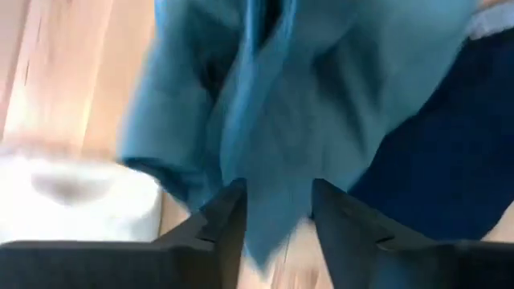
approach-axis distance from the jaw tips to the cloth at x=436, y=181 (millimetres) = 115
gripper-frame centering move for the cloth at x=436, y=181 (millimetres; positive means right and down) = (+153, +56)
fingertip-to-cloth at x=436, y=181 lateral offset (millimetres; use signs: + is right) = +153
